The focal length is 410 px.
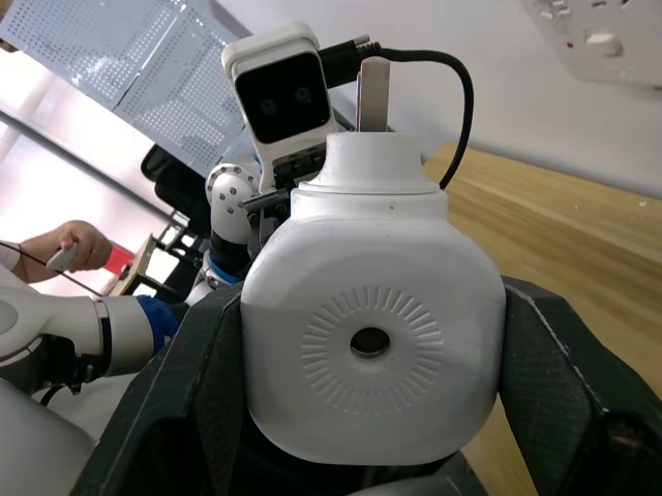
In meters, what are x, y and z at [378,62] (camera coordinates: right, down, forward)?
(0.011, -0.043, 0.093)

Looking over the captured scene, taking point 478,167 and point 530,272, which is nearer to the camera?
point 530,272

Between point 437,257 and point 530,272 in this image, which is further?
point 530,272

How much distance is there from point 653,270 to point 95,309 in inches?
17.92

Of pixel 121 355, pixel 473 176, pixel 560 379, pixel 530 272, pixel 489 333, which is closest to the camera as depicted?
pixel 560 379

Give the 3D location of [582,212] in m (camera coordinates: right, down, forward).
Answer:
(0.257, -0.035, 0.404)

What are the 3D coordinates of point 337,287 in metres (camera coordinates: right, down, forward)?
(0.002, 0.008, 0.081)

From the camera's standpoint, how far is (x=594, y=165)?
41.4 cm

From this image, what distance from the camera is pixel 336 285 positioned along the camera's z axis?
8.1 cm

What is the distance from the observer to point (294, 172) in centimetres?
22.0

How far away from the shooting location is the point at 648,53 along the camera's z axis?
0.205 metres

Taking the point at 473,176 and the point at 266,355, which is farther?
the point at 473,176

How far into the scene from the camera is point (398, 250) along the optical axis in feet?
0.264

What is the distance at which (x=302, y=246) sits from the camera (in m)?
0.082

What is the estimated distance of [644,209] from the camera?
0.359m

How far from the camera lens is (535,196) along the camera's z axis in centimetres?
46.4

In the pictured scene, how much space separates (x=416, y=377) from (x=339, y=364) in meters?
0.016

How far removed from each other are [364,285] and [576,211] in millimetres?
415

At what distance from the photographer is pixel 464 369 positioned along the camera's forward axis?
84 mm

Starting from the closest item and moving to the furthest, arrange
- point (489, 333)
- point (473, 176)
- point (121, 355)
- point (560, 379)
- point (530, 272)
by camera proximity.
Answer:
point (560, 379)
point (489, 333)
point (121, 355)
point (530, 272)
point (473, 176)

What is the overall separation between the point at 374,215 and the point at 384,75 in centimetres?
3.5

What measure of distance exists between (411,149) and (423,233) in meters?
0.018

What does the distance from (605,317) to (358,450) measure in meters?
0.332
